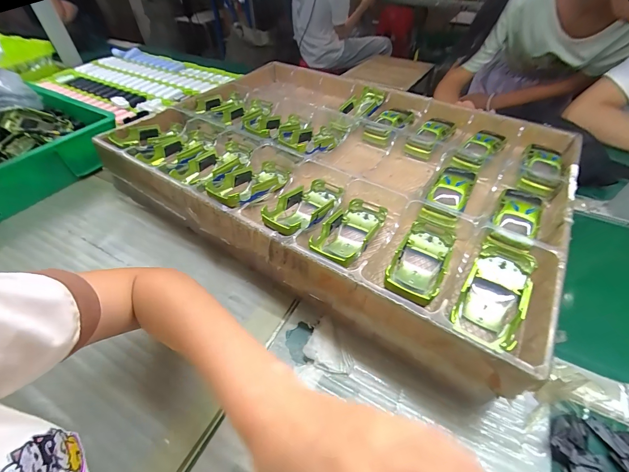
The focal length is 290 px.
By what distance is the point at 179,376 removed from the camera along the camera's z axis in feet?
1.01

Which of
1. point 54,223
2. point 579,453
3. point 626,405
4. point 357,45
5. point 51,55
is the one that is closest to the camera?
point 579,453

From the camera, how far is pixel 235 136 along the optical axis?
51.8 centimetres

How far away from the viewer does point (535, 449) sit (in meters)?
0.27

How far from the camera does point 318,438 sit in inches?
5.78

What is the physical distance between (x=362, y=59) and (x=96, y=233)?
204.5 centimetres

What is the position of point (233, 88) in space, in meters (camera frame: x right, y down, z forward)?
(-0.177, -0.320, 0.634)

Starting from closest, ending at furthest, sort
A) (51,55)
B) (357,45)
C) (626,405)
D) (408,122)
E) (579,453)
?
(579,453)
(626,405)
(408,122)
(51,55)
(357,45)

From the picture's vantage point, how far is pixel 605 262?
20.18 inches

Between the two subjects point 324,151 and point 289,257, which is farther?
point 324,151

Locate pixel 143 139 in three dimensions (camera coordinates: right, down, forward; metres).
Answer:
(-0.298, -0.169, 0.507)

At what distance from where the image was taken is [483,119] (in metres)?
0.52

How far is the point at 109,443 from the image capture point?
10.59 inches

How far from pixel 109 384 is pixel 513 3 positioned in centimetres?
94.5

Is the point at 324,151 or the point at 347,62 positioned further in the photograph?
the point at 347,62

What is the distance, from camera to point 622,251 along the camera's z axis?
495 millimetres

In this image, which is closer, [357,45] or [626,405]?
[626,405]

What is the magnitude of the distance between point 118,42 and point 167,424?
1.50 meters

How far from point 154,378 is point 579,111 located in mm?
950

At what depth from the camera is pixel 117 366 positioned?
1.043 feet

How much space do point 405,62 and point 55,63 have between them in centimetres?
187.2

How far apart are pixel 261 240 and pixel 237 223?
0.04 metres

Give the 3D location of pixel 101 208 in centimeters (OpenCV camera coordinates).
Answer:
(-36.1, -4.6, 49.2)
